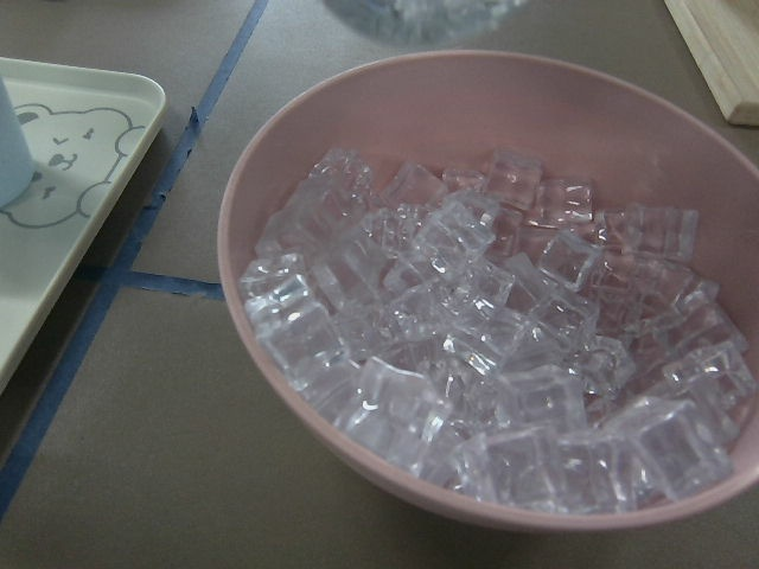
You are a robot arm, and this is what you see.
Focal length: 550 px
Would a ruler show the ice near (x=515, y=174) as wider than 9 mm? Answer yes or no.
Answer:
yes
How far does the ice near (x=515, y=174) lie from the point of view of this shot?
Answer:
Looks like 25.0 cm.
